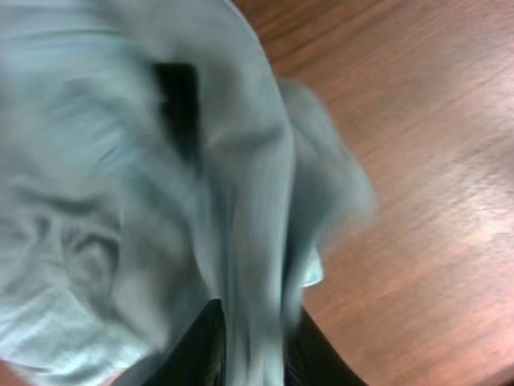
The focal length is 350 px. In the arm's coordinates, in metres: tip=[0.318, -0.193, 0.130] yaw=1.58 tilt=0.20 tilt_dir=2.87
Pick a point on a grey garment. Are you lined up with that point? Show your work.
Grey garment: at (86, 235)
Spot straight below the gripper: (244, 191)
Offset right in the image ≈ -0.103 m
Offset up in the image ≈ -0.029 m
Image right, in the arm's axes = (cos(yaw), sin(yaw)) = (cos(1.58), sin(1.58)) = (-0.009, 1.000)
Image up, in the arm's axes = (-sin(yaw), cos(yaw)) = (-1.000, -0.009)
Move = offset right × image right + offset up × image up = -0.103 × (-0.009, 1.000) + (-0.029) × (-1.000, -0.009) = (0.030, -0.103) m
Target = tip + move = (0.318, -0.193) + (0.030, -0.103) = (0.348, -0.296) m
Length of the move = √(0.030² + (-0.103)²) = 0.107 m
Lined up (within 0.02 m)? 0.107 ≥ 0.02, so no
